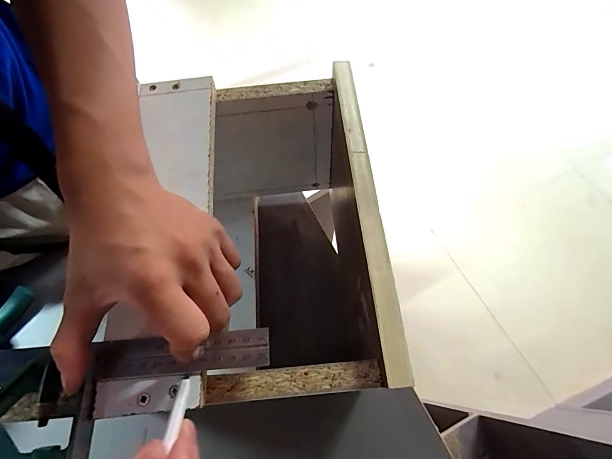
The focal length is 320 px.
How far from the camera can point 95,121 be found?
0.716 ft

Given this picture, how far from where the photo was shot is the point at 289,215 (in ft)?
1.720

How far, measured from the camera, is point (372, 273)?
23.3cm

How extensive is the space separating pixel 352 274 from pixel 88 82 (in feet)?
1.255

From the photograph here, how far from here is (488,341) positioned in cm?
122.0

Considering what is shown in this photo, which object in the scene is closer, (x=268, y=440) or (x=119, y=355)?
(x=119, y=355)

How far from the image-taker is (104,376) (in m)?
0.214

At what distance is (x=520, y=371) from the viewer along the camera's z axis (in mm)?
1166

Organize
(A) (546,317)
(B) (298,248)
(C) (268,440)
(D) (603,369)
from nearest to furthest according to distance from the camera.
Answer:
(C) (268,440), (B) (298,248), (D) (603,369), (A) (546,317)

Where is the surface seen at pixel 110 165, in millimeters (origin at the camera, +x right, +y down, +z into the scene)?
(-132, -43, 215)

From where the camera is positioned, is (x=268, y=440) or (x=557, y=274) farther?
(x=557, y=274)

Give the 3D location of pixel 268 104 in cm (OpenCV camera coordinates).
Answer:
(-4.1, -13.8, 35.0)

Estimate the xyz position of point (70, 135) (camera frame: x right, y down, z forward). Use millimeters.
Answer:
(-157, -63, 212)

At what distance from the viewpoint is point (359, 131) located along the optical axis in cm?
29.1

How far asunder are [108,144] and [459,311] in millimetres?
1349

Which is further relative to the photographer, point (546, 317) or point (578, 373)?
point (546, 317)

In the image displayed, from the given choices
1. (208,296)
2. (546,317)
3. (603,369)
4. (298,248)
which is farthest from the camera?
(546,317)

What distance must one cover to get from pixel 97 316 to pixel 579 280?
5.621ft

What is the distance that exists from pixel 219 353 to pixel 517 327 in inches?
55.94

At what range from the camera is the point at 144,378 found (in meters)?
0.213

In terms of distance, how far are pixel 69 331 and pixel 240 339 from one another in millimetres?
105

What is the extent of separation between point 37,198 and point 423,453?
1.959 ft

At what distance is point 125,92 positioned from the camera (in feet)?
0.806
